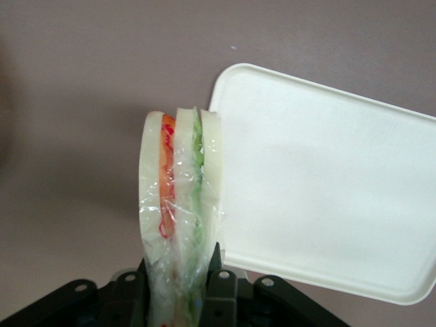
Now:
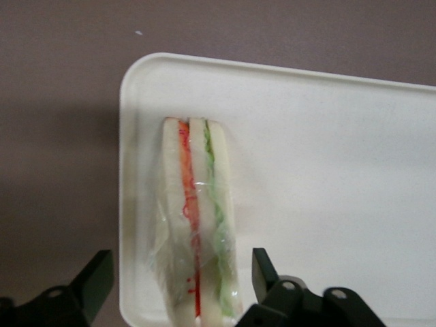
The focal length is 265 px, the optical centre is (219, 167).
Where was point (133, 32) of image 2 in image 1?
[229, 46]
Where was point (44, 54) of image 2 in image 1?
[169, 51]
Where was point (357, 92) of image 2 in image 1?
[372, 110]
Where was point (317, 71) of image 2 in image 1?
[347, 91]
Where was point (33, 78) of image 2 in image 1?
[158, 65]
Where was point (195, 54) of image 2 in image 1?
[267, 67]
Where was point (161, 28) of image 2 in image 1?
[248, 46]
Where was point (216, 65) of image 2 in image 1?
[279, 76]
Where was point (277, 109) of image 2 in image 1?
[314, 113]
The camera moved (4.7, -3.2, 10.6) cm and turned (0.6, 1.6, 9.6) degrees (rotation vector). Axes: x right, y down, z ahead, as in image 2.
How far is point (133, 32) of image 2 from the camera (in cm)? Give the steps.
Match in image 1: (229, 46)
Lens distortion: small
Corrected for the turn = (229, 46) rotated by (-0.6, -1.6, -9.6) degrees = (202, 50)
Parallax in x = 202 - 133 = 69 px
Pixels from centre = 202 - 219 = -17 px
Depth = (focal length * move right - pixels from centre * move ahead) / parallax = (265 * 4.7 - (-17) * 10.6) / 69 = (1245.5 - (-180.2)) / 69 = 1425.7 / 69 = 20.7 cm
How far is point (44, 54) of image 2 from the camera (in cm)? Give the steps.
Match in image 1: (169, 51)
Lens distortion: small
Corrected for the turn = (169, 51) rotated by (-0.6, -1.6, -9.6) degrees = (143, 64)
Parallax in x = 143 - 44 = 99 px
Pixels from centre = 143 - 219 = -76 px
Depth = (focal length * move right - pixels from centre * move ahead) / parallax = (265 * 4.7 - (-76) * 10.6) / 99 = (1245.5 - (-805.6)) / 99 = 2051.1 / 99 = 20.7 cm
